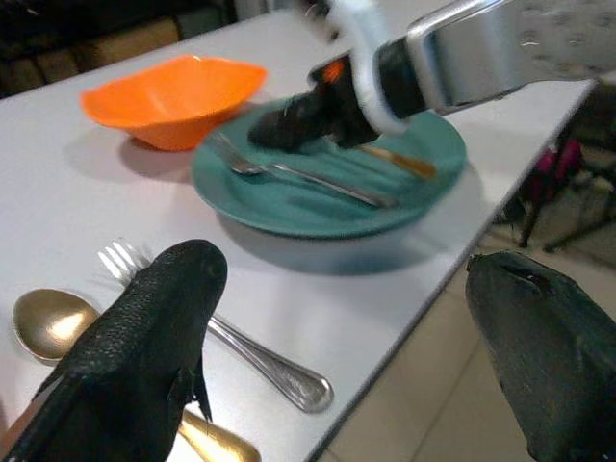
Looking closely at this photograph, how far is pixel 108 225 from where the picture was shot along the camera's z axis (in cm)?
32.7

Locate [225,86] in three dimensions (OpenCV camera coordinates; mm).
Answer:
(-97, -174, 457)

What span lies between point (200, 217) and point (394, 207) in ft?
0.510

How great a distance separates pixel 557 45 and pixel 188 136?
0.310m

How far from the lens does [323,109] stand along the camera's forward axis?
0.252 metres

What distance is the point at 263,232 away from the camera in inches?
11.78

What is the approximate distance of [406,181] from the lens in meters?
0.325

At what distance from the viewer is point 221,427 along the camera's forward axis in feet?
0.643

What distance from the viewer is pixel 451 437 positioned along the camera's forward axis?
814 mm

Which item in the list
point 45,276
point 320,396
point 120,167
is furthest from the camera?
point 120,167

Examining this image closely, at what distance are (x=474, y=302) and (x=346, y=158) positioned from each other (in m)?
0.277

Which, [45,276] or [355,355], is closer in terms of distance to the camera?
[355,355]

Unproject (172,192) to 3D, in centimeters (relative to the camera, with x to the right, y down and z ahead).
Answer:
(-12.3, -3.9, 35.4)

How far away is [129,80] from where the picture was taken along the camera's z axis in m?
0.449

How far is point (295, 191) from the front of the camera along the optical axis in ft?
1.083

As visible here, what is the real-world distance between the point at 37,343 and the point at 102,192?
0.571 feet

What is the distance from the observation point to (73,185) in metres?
0.382

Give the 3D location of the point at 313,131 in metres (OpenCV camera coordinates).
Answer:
(0.003, -0.069, 0.263)

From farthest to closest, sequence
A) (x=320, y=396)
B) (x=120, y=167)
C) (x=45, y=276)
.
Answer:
(x=120, y=167) > (x=45, y=276) > (x=320, y=396)

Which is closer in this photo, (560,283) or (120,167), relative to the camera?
(560,283)

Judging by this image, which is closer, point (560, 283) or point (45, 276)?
point (560, 283)

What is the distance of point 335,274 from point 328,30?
0.503 ft

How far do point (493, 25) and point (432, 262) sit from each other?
0.148 metres
